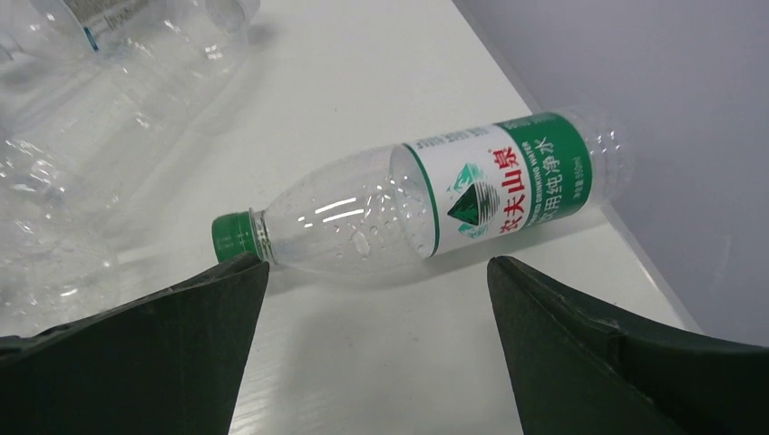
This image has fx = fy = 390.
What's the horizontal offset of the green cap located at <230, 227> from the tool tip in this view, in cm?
left by 6.7
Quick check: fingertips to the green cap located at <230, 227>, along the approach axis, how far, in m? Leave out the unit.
0.030
